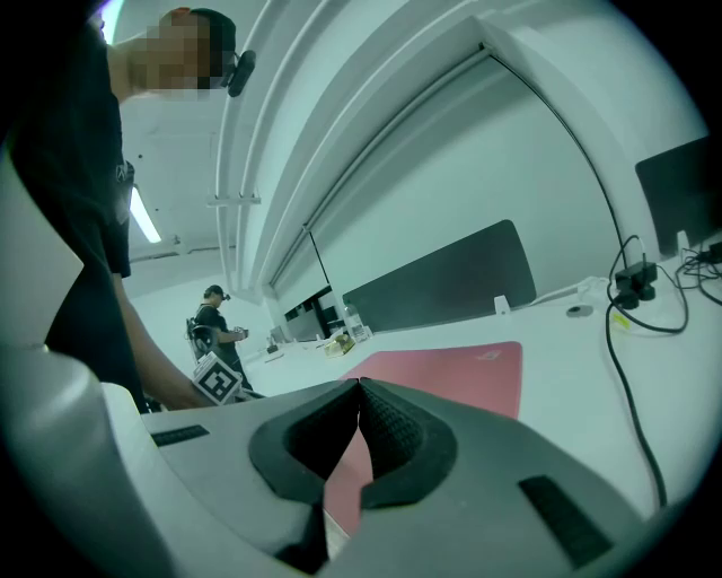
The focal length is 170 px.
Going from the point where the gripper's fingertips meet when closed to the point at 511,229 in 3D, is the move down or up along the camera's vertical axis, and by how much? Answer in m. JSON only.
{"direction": "up", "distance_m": 0.216}

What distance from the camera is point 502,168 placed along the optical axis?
0.471 meters

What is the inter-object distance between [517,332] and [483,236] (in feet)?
0.878

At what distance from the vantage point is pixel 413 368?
1.259ft

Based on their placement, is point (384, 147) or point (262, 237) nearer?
point (384, 147)

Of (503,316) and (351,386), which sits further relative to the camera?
(503,316)

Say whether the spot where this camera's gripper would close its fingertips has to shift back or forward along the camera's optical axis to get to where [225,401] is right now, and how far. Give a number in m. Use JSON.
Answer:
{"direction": "forward", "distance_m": 0.110}

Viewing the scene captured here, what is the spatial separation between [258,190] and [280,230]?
1.379 ft

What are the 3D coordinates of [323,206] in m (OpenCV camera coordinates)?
(-0.298, -0.666, 1.238)

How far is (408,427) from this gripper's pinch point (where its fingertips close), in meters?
0.053

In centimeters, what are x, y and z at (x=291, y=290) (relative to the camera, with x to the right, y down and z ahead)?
(-92.3, -1.0, 217.1)

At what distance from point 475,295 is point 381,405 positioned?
1.690 ft

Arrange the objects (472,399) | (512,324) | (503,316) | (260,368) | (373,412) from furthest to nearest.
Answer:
(260,368) > (503,316) > (512,324) > (472,399) > (373,412)

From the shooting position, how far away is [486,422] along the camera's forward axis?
0.167ft

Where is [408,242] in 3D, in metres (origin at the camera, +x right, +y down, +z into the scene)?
(0.252, -0.261, 0.870)

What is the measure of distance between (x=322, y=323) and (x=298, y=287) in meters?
0.944

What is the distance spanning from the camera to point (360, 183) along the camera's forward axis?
97.0 centimetres

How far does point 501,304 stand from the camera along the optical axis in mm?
413

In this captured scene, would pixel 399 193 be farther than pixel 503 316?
Yes

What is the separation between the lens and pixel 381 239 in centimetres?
98.7

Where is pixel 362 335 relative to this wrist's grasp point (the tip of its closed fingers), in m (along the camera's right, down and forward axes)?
(0.013, 0.161, 0.701)

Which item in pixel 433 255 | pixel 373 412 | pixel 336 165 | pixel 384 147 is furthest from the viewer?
pixel 336 165

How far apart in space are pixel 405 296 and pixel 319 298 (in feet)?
5.611

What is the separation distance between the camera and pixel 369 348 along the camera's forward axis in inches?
26.37

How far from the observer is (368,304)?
0.801 meters

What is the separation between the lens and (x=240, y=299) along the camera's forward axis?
287.4 centimetres

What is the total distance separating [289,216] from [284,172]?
369 millimetres
